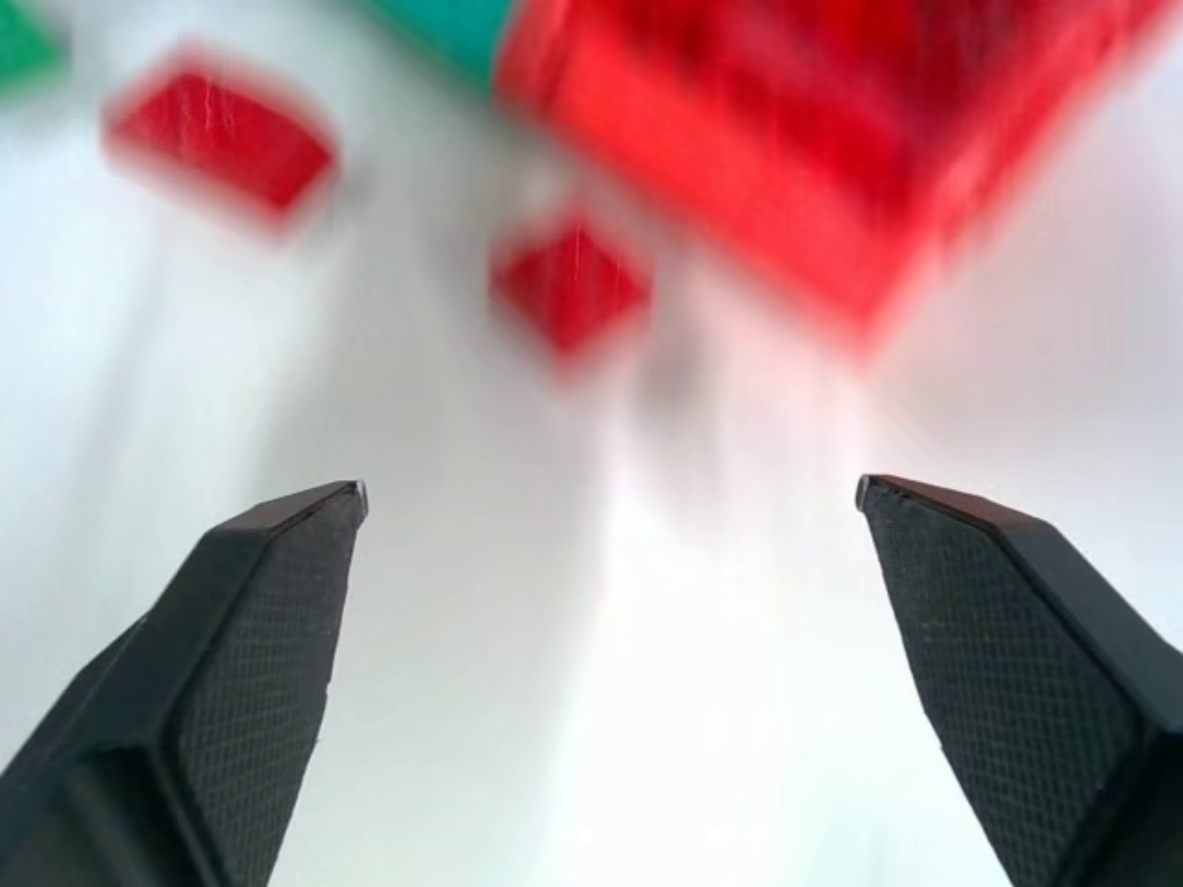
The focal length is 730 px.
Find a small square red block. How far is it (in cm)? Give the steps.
Location: (568, 285)
Edge pixels: (533, 325), (605, 246)
Size in the image = sqrt((605 - 533)**2 + (325 - 246)**2) = 107 px
Physical size ~ 3.0 cm
Distance = focal length * physical size / size in the image = 730 * 3.0 / 107 = 20.5 cm
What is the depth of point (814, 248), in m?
0.18
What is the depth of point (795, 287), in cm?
19.0
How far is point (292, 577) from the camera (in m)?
0.08
